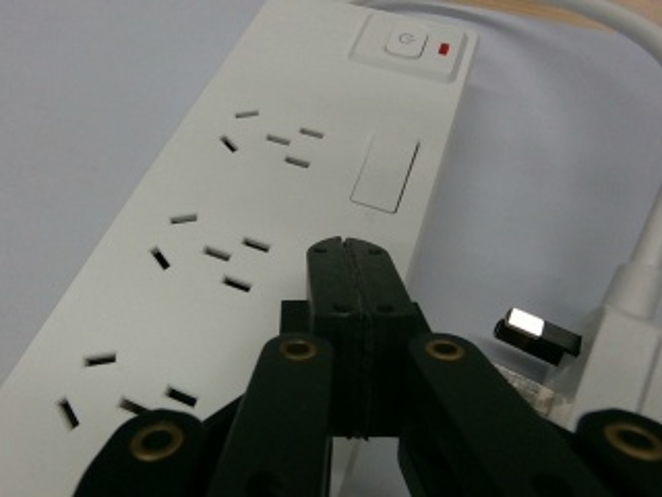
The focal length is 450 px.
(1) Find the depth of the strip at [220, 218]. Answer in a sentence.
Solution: It's 12.8 centimetres away.
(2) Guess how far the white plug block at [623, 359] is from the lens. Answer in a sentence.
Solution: The camera is 10.0 centimetres from the white plug block at [623, 359].
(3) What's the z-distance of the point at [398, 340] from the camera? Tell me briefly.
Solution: Depth: 7.7 centimetres.
